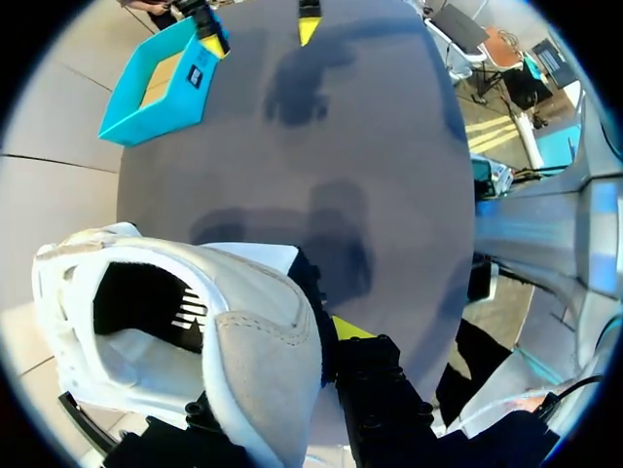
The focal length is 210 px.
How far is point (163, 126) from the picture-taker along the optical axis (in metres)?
0.352

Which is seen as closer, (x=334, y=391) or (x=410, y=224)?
(x=410, y=224)

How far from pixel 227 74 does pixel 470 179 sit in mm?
649

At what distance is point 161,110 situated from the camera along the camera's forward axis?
0.281 meters

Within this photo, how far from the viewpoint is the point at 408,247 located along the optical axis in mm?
377

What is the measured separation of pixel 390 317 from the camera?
390 mm

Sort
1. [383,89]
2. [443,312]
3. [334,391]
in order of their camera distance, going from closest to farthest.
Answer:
1. [383,89]
2. [443,312]
3. [334,391]

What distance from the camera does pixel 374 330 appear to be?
0.394 m

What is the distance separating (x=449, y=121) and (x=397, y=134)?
0.161m

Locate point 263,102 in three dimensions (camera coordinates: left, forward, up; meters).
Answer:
(0.102, 0.374, 0.299)

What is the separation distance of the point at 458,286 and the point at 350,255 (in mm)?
272

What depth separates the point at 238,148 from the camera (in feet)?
1.262

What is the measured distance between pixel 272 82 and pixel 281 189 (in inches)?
10.56

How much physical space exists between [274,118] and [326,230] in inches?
10.23

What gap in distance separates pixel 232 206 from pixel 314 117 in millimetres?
249

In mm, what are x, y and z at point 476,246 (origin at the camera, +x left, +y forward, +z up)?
(-711, 667, -31)

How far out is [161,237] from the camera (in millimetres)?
412

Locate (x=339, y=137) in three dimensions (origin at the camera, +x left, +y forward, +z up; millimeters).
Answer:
(-58, 371, 199)

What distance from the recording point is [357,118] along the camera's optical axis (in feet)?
1.196

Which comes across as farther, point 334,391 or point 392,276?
point 334,391

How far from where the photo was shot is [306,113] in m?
0.370

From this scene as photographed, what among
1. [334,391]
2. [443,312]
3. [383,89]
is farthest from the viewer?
[334,391]
